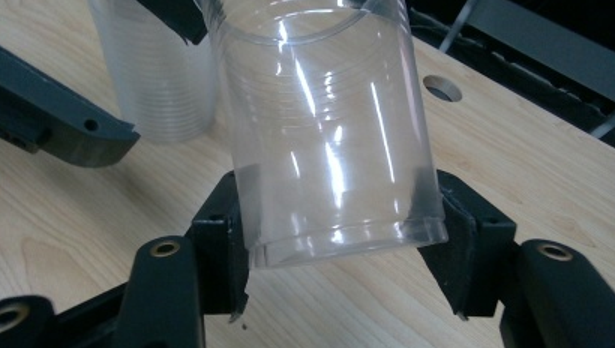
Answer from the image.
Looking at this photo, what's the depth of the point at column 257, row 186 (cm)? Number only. 7.5
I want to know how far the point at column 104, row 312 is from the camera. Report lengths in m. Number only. 0.063
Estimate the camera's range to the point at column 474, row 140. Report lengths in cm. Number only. 33.9
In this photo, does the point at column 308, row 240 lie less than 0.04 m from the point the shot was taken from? No
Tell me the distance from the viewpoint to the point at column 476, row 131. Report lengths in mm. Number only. 350
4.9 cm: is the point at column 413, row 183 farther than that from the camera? Yes
